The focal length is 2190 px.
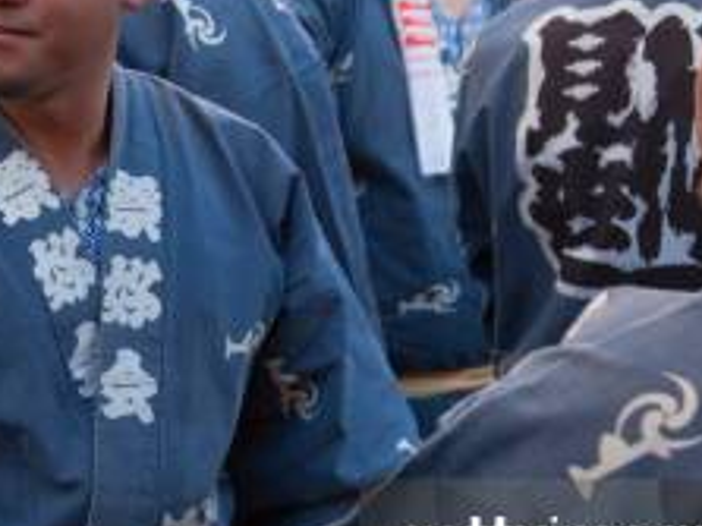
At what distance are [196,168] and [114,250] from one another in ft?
0.59

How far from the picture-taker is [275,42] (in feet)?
10.6

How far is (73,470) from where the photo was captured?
219 centimetres

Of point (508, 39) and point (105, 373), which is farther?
point (508, 39)

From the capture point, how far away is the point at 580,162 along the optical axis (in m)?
3.31

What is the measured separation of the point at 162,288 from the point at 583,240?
3.86ft

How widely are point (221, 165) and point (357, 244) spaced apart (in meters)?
0.61

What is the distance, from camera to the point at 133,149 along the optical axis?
93.5 inches

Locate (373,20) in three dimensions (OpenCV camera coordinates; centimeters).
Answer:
(4, -43, 393)

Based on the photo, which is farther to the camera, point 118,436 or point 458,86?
point 458,86

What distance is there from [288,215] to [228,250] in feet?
0.47

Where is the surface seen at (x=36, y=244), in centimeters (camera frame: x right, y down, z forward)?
(-32, -2, 225)

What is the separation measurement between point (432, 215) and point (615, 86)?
2.21 ft

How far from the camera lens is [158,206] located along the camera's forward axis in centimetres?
234

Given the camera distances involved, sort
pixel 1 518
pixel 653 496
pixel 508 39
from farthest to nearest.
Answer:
1. pixel 508 39
2. pixel 1 518
3. pixel 653 496

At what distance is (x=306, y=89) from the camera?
323 centimetres

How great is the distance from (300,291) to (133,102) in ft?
0.93

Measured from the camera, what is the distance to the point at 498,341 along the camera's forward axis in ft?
11.8

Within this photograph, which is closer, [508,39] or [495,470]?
[495,470]

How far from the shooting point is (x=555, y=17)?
3.36 meters

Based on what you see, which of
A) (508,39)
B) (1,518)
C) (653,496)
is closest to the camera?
(653,496)

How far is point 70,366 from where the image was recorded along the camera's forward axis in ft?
7.29

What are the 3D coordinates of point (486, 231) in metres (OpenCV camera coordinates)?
(0.22, -0.05, 3.67)
